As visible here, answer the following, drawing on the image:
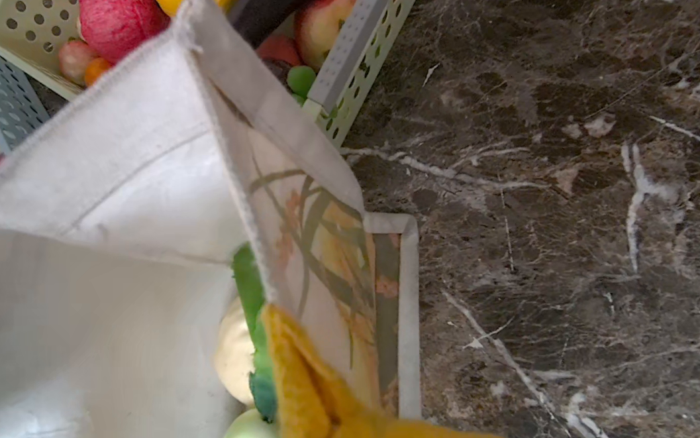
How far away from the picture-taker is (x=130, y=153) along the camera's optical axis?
0.379ft

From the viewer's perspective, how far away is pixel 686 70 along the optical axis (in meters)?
0.275

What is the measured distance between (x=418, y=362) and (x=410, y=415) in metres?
0.030

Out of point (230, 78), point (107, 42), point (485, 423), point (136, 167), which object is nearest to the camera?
point (230, 78)

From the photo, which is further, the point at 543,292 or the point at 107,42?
the point at 107,42

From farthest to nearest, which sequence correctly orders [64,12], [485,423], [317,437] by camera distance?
[64,12], [485,423], [317,437]

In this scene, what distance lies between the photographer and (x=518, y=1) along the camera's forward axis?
310 millimetres

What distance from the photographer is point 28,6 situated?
34.8 centimetres

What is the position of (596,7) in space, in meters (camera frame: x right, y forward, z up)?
(0.155, 0.295, 0.125)

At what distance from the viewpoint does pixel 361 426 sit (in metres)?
0.075

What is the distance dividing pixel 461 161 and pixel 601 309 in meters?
0.116

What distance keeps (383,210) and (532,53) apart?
136mm

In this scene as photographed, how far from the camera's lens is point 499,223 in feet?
0.936

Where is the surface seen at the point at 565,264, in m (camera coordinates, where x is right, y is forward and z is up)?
(0.127, 0.271, -0.026)

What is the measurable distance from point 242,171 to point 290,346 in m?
0.036

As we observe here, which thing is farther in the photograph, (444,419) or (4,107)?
(4,107)

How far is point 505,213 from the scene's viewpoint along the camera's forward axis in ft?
0.937

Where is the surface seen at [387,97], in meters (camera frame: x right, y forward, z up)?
(0.026, 0.322, 0.080)

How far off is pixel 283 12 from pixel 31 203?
0.205 m

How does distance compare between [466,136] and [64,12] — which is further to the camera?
[64,12]

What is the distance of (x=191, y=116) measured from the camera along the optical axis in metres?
0.110

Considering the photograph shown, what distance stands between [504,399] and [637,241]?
0.114 m

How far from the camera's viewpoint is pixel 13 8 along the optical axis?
34.0cm
